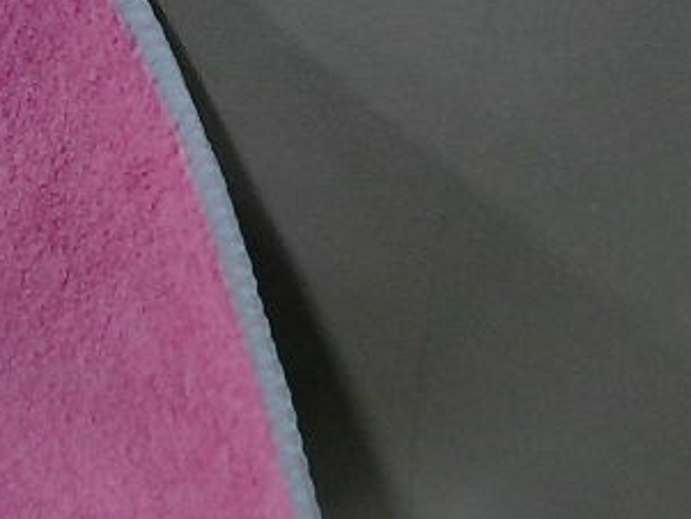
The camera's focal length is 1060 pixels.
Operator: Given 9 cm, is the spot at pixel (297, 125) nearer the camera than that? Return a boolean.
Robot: false
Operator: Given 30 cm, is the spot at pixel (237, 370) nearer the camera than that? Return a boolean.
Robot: true
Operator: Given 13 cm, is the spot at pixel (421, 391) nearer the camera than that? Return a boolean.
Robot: false
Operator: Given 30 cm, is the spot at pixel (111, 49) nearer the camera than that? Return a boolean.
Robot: true
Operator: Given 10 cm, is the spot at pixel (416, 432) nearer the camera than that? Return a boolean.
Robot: false
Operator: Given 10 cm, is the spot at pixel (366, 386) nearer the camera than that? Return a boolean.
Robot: false
